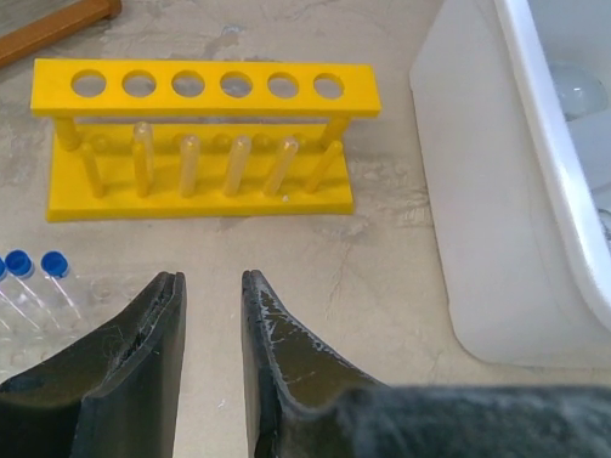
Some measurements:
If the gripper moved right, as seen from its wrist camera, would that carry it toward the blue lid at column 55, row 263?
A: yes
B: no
B
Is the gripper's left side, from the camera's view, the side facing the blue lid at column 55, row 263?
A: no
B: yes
B
